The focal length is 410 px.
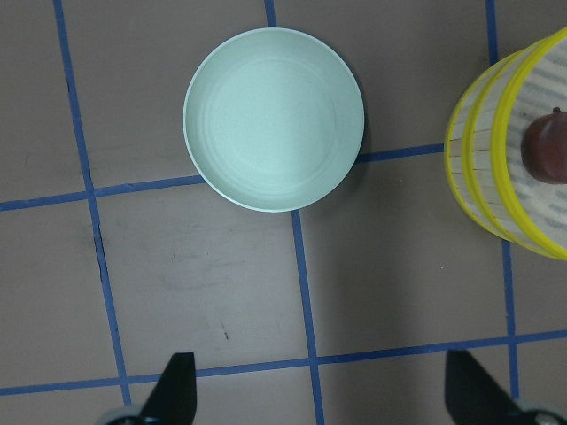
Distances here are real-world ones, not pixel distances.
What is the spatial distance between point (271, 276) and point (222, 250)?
0.219 feet

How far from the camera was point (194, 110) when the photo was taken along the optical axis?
1.505 ft

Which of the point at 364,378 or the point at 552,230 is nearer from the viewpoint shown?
the point at 552,230

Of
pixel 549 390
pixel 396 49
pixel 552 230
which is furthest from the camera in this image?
pixel 549 390

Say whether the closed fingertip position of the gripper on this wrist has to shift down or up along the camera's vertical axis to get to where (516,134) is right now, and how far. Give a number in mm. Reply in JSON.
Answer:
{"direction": "up", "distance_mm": 132}

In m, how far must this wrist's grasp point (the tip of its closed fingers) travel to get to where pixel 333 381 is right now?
0.381

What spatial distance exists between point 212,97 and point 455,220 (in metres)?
0.314

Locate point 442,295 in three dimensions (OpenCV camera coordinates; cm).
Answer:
(18.7, 9.7, 49.1)

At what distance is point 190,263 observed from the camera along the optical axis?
49.7cm

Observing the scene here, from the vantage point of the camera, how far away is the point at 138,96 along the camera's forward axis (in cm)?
47.6

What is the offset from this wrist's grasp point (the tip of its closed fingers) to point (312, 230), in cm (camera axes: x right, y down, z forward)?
(1.9, -3.8, 32.7)

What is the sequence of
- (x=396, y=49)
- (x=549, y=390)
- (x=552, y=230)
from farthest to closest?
(x=549, y=390)
(x=396, y=49)
(x=552, y=230)

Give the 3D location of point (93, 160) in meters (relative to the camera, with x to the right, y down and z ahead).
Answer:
(-0.228, -0.063, 0.487)

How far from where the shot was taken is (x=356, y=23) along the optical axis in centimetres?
45.9

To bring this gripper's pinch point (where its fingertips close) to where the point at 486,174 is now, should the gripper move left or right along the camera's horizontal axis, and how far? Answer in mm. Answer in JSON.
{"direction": "right", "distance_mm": 169}

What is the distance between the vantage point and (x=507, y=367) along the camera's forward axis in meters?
0.498

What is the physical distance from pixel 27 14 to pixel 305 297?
46.2 centimetres

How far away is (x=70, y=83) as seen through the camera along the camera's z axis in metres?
0.477

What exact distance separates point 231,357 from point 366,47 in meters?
0.400

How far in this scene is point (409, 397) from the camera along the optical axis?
1.664ft

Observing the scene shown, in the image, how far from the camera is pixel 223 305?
50.2 cm

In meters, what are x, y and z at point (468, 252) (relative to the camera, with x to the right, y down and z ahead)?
(0.215, 0.046, 0.483)

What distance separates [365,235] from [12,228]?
1.401ft

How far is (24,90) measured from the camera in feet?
1.574

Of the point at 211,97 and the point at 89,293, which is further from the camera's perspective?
the point at 89,293

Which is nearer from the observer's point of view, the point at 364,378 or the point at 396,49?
the point at 396,49

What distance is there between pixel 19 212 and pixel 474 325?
56.5 centimetres
